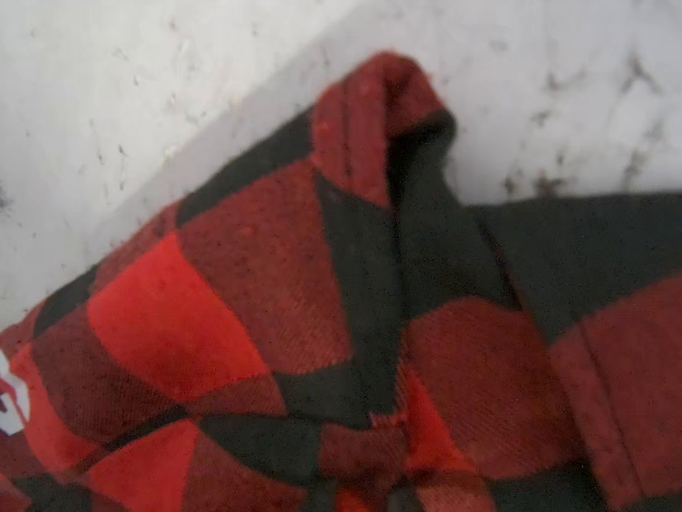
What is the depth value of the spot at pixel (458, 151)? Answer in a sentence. The camera sees the spot at pixel (458, 151) at a depth of 8 centimetres.
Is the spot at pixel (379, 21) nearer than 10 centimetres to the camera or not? Yes
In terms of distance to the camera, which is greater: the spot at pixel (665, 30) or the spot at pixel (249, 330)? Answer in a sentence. Between the spot at pixel (665, 30) and the spot at pixel (249, 330), the one lying at greater depth is the spot at pixel (249, 330).
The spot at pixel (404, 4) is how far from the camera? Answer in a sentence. From the look of it, the spot at pixel (404, 4) is 8 centimetres from the camera.
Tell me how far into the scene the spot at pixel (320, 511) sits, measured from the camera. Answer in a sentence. From the look of it, the spot at pixel (320, 511) is 8 centimetres from the camera.
